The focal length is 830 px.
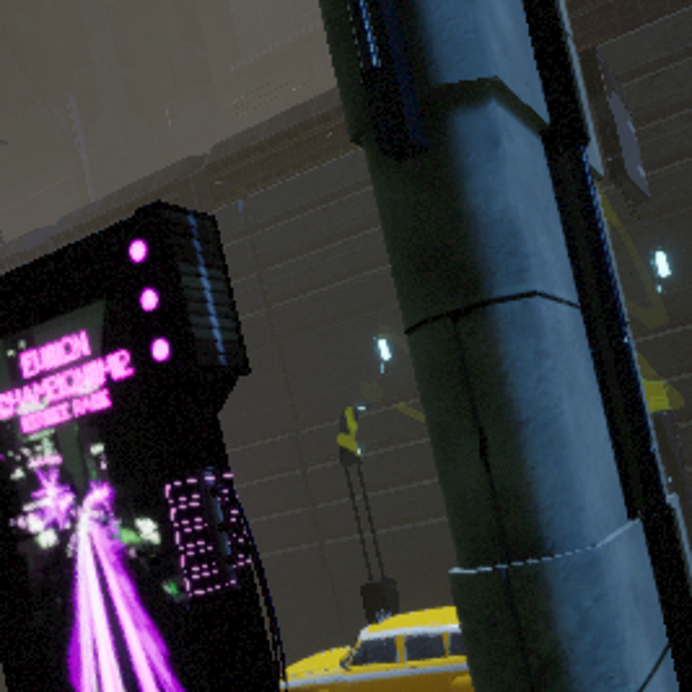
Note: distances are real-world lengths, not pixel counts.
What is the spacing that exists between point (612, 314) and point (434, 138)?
1.34 m

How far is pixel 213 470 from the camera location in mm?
5480

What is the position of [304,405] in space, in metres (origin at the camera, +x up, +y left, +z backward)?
(-1.60, 0.93, -20.99)

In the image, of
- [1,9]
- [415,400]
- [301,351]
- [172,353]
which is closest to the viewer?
[172,353]

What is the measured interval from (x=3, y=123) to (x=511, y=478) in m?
48.4

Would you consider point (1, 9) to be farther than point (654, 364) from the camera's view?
Yes

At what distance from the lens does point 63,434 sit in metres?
5.90

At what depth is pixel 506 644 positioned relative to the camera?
3.37 metres

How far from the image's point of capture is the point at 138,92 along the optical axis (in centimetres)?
4762

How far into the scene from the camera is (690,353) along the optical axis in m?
15.9

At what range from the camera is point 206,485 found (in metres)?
5.39

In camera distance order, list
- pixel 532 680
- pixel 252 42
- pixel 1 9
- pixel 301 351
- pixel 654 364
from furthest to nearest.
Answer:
pixel 1 9 → pixel 252 42 → pixel 301 351 → pixel 654 364 → pixel 532 680

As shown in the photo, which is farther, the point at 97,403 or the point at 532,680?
the point at 97,403

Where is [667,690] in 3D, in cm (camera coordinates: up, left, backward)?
(-165, -153, -361)

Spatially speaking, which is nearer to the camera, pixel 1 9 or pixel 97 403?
pixel 97 403

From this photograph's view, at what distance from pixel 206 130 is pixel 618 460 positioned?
44535 mm

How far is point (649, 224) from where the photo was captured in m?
16.8

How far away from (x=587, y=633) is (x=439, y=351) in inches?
54.1

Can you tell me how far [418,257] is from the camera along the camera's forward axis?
3747 millimetres

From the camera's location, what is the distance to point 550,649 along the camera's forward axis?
327 cm

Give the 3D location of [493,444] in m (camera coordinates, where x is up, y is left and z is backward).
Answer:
(-0.44, -0.65, -3.51)

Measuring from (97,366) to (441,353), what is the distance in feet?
9.56

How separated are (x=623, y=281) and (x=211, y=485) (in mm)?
13499
